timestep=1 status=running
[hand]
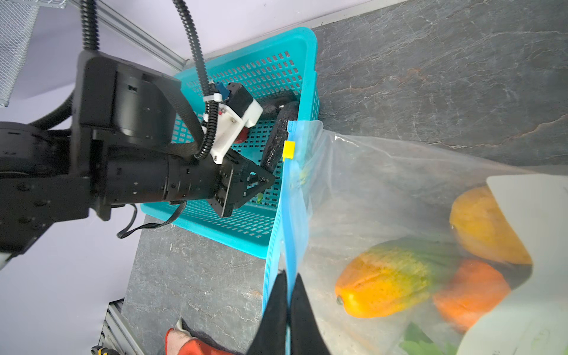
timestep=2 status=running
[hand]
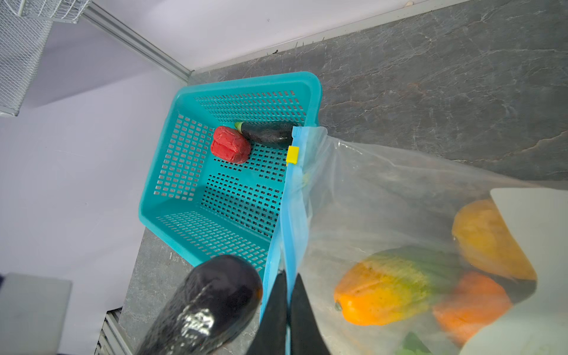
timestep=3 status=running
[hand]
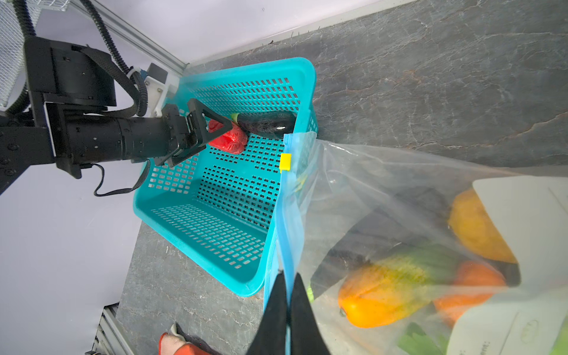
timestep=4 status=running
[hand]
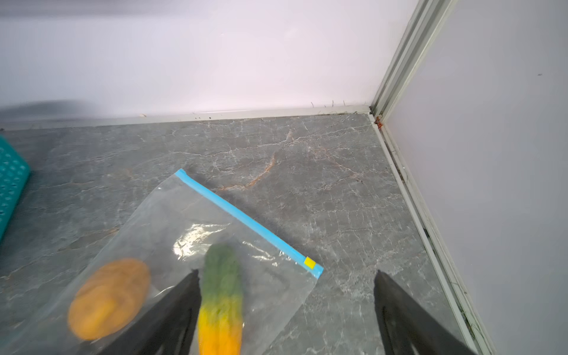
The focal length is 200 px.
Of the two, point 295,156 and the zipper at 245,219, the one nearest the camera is the zipper at 245,219.
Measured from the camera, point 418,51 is 14 inches away.
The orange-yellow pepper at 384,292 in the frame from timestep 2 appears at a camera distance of 8 inches.
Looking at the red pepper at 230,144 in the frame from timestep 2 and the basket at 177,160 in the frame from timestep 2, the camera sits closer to the red pepper.
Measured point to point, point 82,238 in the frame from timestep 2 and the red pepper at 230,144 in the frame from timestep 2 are 20 inches apart.
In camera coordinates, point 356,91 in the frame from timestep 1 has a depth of 12 inches.
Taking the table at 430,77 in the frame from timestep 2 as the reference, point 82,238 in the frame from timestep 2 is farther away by 10 inches.
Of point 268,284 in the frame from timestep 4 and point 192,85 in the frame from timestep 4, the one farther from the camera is point 192,85 in the frame from timestep 4.
